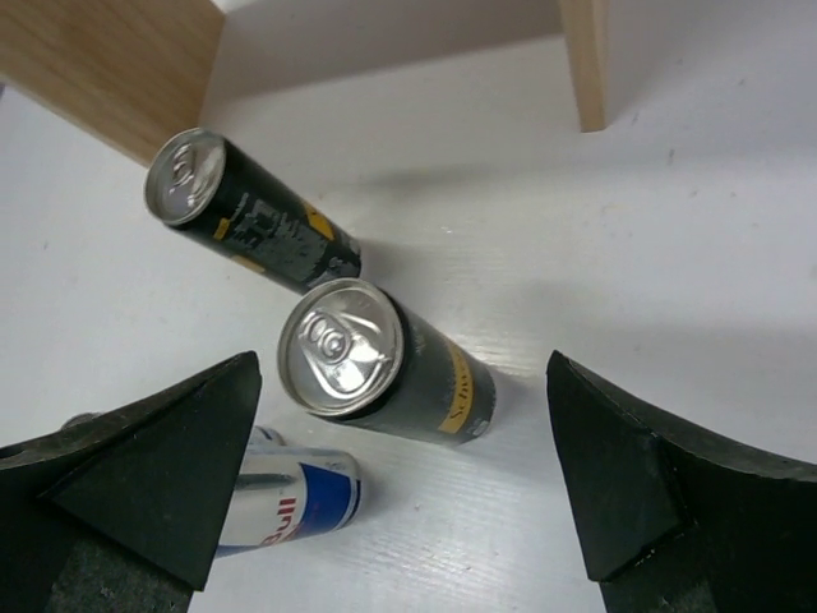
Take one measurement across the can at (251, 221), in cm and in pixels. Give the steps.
Real size ≈ 5.1 cm
Edges: (226, 255), (281, 183)
Size in pixels = √((281 − 226)² + (255 − 183)²) = 91 px
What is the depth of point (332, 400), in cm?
18.4
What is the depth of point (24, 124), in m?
0.639
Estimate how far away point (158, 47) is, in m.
0.456
